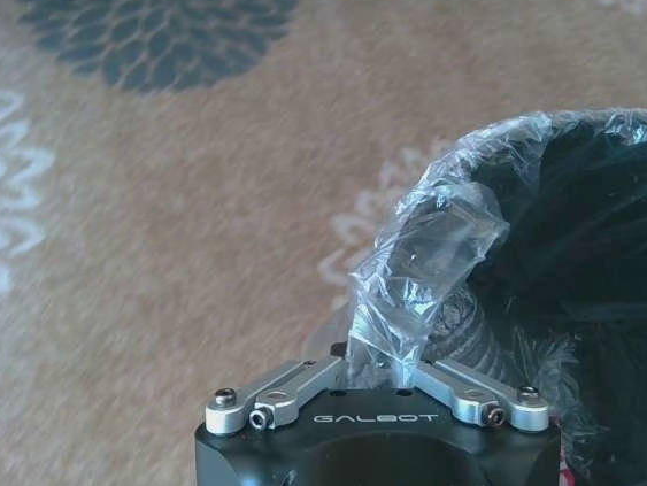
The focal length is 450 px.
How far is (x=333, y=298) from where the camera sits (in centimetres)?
49.5

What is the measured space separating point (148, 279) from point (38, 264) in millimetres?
115

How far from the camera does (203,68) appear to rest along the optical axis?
1.990 feet

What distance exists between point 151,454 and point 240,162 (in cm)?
32.8

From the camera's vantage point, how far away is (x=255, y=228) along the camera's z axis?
1.707 feet

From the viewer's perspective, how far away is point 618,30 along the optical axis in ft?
2.354

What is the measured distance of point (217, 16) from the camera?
0.646m

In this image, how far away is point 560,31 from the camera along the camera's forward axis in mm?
703

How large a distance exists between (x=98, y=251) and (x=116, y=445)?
7.83 inches

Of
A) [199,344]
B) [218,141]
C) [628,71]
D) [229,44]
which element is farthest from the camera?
[628,71]

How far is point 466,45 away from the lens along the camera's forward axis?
670 mm

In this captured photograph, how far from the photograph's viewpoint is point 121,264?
1.603ft

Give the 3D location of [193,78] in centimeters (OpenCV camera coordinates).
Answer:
(-17.0, -21.5, 59.8)

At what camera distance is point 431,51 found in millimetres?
659

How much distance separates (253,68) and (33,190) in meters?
0.307

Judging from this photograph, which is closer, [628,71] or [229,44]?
[229,44]

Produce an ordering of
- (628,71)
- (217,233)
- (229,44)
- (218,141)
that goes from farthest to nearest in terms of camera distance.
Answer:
(628,71), (229,44), (218,141), (217,233)

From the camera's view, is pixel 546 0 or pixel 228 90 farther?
pixel 546 0

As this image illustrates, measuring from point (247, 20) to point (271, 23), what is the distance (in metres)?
0.034

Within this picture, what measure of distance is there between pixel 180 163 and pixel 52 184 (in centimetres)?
14.2

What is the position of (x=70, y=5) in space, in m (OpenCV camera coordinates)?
(-0.346, -0.326, 0.628)

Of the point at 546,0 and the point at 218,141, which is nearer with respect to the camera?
the point at 218,141

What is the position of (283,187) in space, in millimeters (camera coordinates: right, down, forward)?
(-48, -66, 544)
